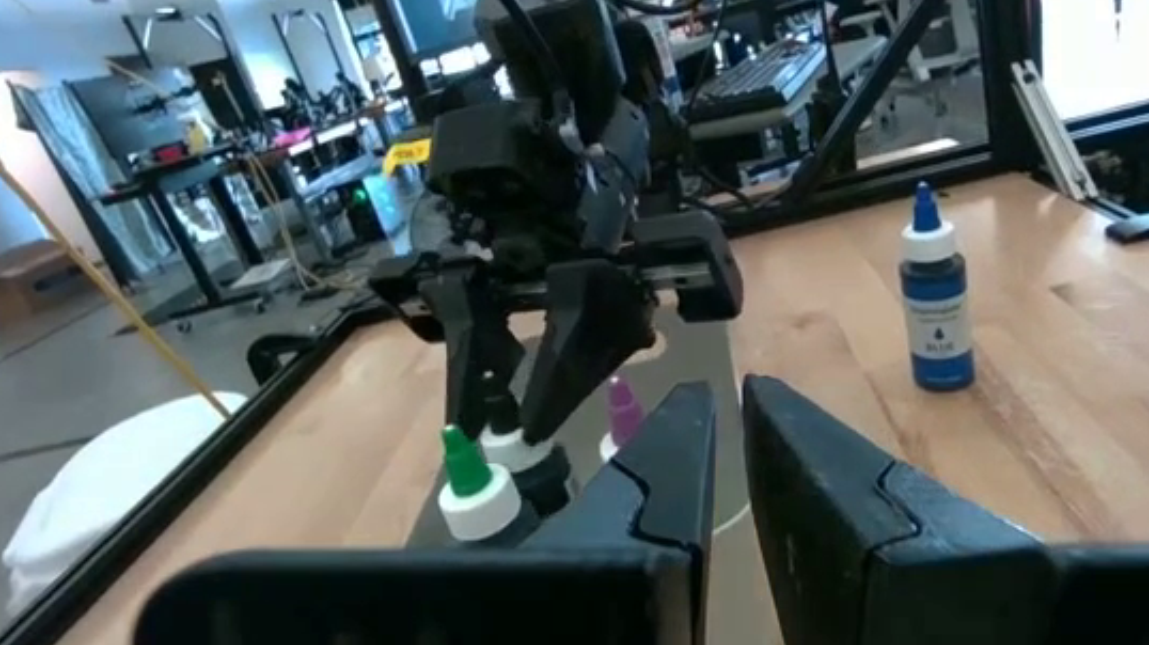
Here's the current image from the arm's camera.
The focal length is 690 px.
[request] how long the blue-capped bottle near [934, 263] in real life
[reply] About 11.9 cm
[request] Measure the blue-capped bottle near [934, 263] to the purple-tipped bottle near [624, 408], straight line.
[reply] About 19.2 cm
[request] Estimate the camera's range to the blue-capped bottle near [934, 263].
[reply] About 36.9 cm
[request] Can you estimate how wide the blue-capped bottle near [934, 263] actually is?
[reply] About 3.3 cm
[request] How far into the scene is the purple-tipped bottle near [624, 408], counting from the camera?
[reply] About 28.5 cm
